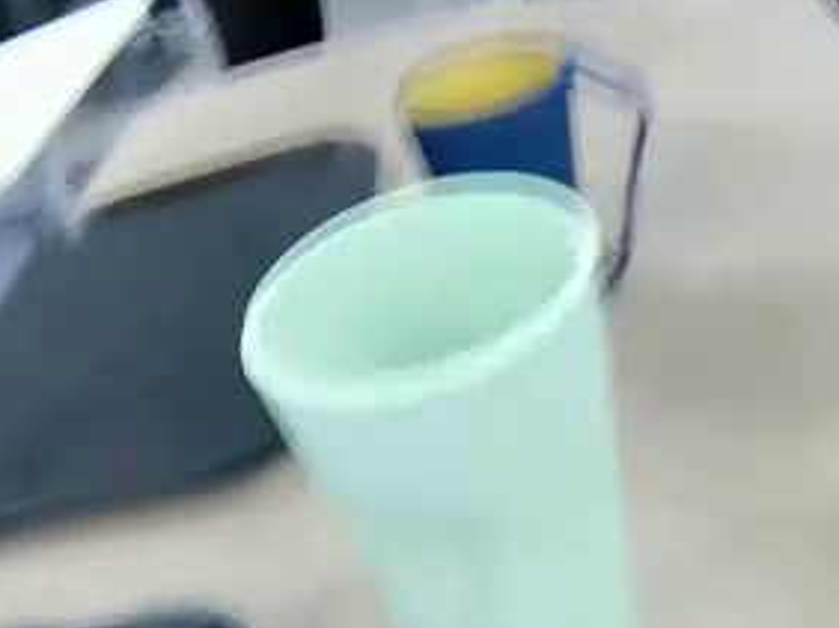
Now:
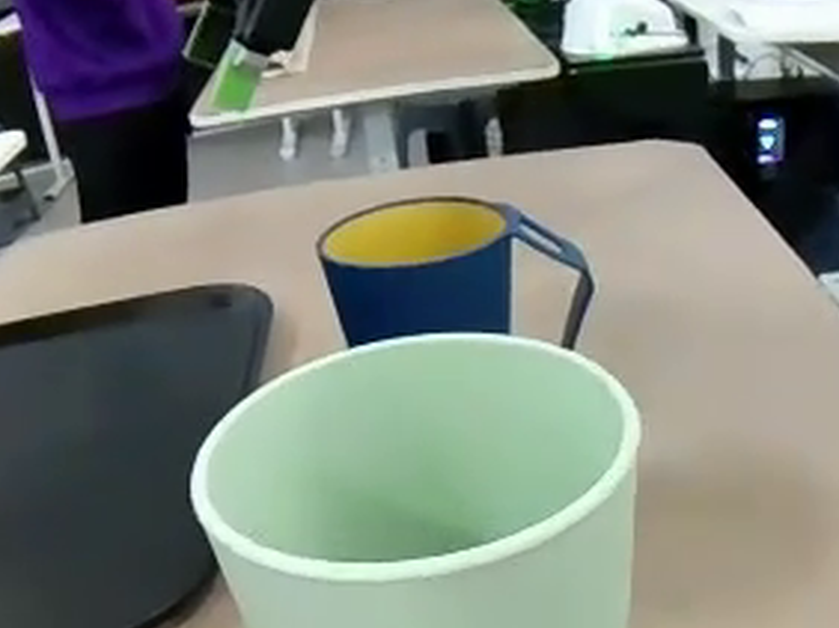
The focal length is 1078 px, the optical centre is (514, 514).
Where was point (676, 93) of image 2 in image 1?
out of view
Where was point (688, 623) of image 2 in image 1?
[731, 437]
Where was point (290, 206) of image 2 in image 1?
[397, 52]
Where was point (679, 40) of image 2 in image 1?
out of view
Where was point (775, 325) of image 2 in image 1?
out of view
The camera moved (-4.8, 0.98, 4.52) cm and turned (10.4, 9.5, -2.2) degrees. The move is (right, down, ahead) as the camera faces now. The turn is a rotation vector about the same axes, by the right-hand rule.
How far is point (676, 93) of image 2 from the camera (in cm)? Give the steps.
In image 1: out of view, so can't triangulate
Depth by eye: about 173.0 cm
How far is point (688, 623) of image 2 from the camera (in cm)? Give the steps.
In image 1: (731, 437)
Lens distortion: small
Corrected for the turn = (731, 437) rotated by (-10.4, -9.5, 2.2) degrees = (548, 638)
Shift in x = 548 - 688 = -140 px
Pixels from centre = 548 - 514 = 34 px
Depth = (focal length * move right - pixels from centre * move ahead) / shift = (1078 * (-4.8) - 34 * 4.52) / (-140) = (-5174.4 - 153.68) / (-140) = -5328.08 / (-140) = 38.1 cm
